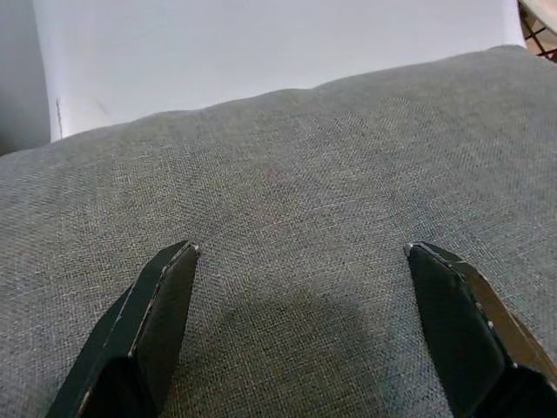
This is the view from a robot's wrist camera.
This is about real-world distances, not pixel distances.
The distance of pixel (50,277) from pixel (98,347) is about 49 mm.
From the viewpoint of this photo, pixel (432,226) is 116 mm away.
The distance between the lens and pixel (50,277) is 102 mm.
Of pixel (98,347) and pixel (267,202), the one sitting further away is pixel (267,202).
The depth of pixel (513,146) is 136 mm.
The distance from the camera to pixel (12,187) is 128 mm.
